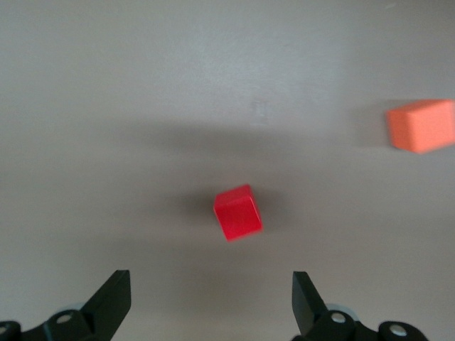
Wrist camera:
[request] how to center the jaws on the red block at pixel (236, 209)? left or right, up or down, how much
[reply] 1.8 cm right, 0.4 cm up
[request] gripper pushed 40 cm where it points... still short of the red block at pixel (236, 209)?
1: No
2: Yes
[reply] 1: No
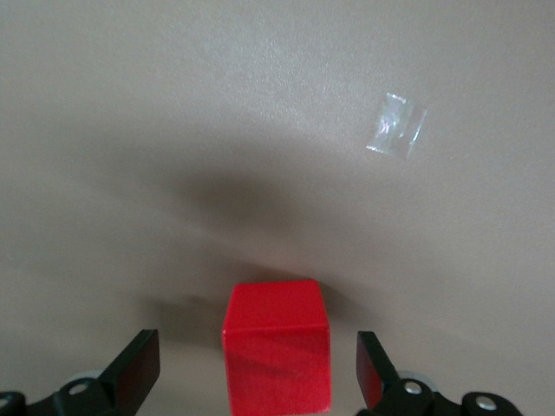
[request] how to center the jaws on the red block? left or right, up or down, how much
[reply] 0.9 cm right, 1.8 cm up
